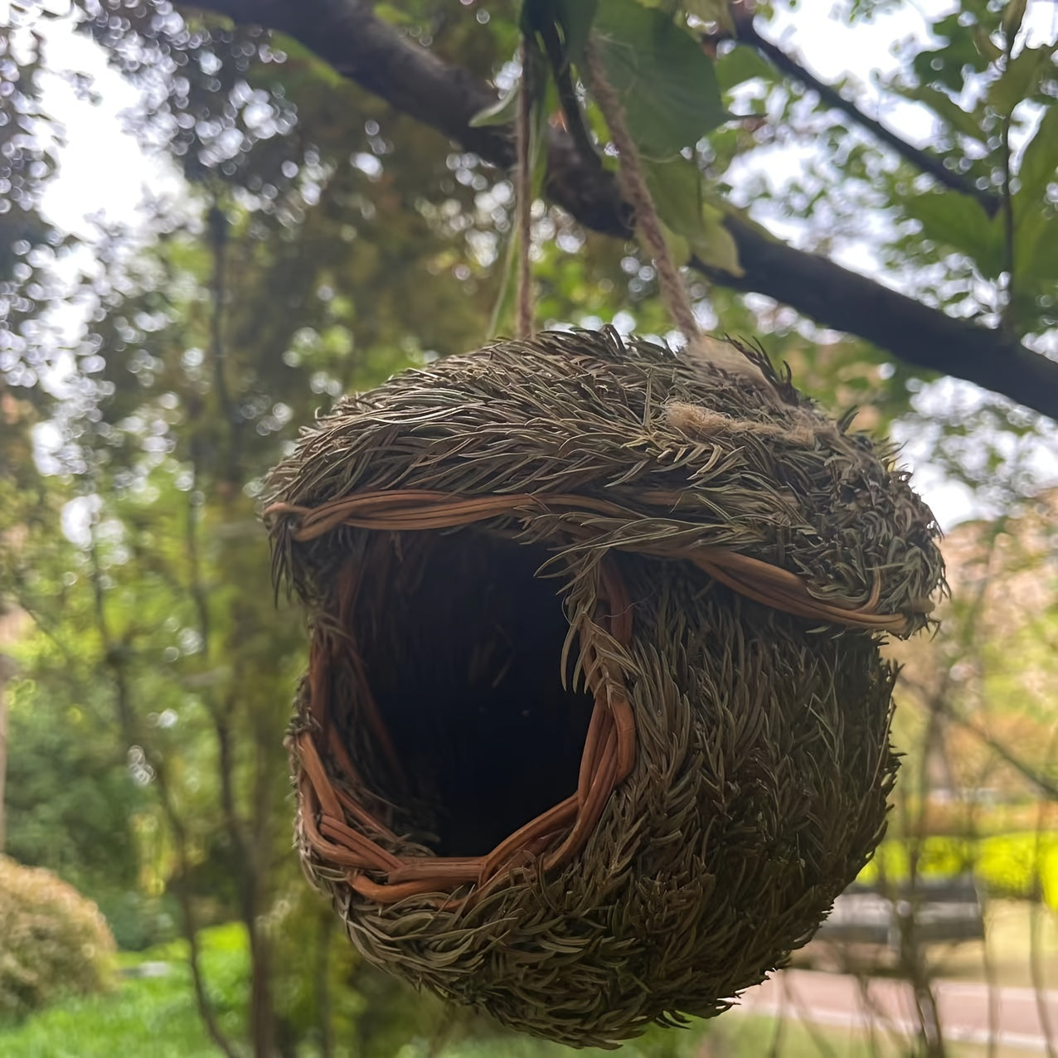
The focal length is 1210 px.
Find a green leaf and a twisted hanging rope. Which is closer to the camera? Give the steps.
Green leaf: pixel (690, 214), depth ≈ 30.1 cm
Twisted hanging rope: pixel (525, 198), depth ≈ 27.3 cm
Compare the depths: 27.3 < 30.1
Answer: twisted hanging rope
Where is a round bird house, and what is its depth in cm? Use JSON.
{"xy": [594, 673], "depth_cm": 21.5}
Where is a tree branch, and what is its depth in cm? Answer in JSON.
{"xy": [861, 118], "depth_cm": 37.9}
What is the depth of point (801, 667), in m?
0.223
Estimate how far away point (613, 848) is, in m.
0.208
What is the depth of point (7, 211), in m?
0.434
